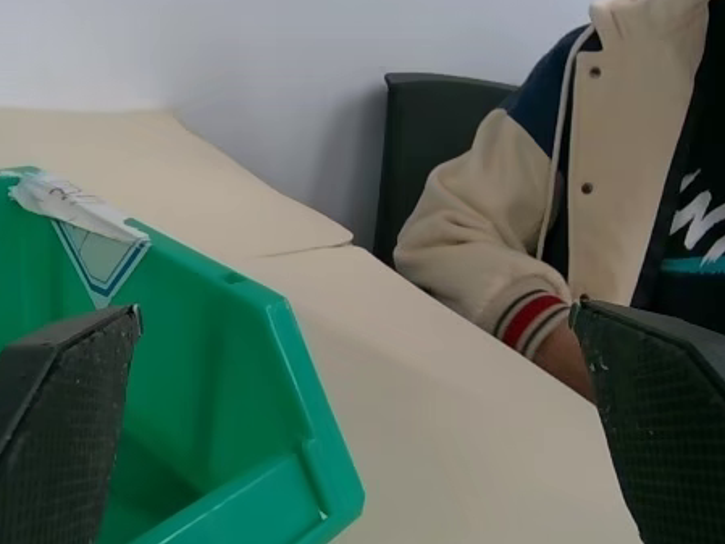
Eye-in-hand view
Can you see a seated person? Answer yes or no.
Yes.
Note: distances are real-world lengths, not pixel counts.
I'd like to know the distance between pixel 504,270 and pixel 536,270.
28 mm.
